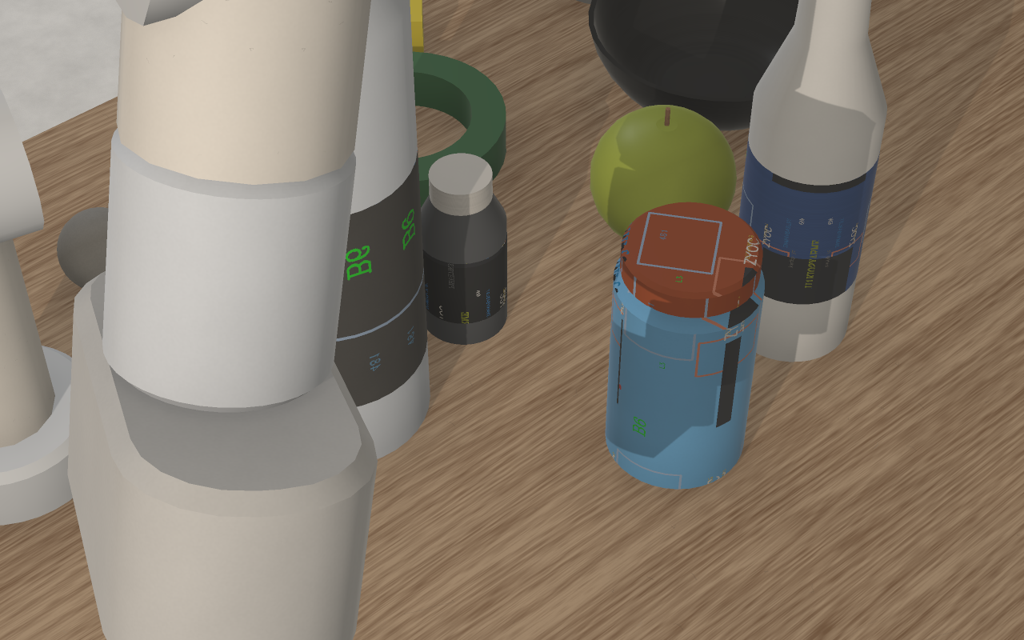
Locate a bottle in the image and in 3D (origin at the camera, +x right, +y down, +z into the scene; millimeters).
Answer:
(464, 251), at (-22, -32, 852)

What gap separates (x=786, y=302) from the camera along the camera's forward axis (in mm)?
860

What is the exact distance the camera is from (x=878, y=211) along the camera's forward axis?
96.6 centimetres

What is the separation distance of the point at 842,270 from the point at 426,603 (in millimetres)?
251

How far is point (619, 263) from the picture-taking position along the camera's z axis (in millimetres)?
780

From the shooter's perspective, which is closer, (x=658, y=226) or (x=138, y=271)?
(x=138, y=271)

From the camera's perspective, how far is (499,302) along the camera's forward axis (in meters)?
0.89

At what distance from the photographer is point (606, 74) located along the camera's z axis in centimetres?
105.0

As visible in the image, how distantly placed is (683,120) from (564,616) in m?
0.27

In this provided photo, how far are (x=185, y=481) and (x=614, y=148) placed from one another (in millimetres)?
563

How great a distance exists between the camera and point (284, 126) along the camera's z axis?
0.37m

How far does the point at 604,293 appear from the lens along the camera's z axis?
92.3 centimetres

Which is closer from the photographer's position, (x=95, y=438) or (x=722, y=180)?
(x=95, y=438)

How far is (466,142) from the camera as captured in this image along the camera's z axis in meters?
0.97

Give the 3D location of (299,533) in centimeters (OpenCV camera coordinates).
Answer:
(-4.5, 4.5, 37.9)

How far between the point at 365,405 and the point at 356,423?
413 mm

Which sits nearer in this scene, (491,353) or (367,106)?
(367,106)

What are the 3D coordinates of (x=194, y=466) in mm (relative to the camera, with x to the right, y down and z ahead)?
(-67, 31, 379)
